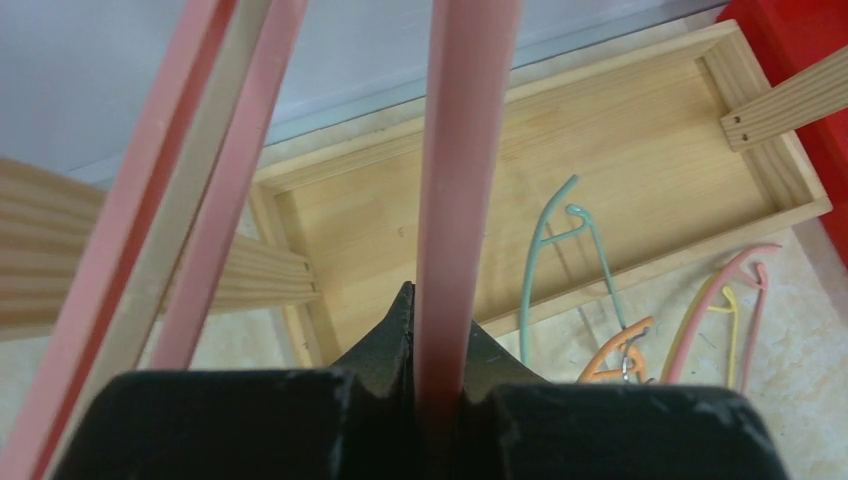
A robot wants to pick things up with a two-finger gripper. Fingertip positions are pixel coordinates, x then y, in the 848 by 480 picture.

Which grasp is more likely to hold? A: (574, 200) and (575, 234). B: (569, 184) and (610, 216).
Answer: A

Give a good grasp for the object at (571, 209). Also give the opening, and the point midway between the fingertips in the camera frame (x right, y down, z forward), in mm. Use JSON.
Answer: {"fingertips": [[568, 229], [588, 201]], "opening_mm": 40, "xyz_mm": [165, -27, 482]}

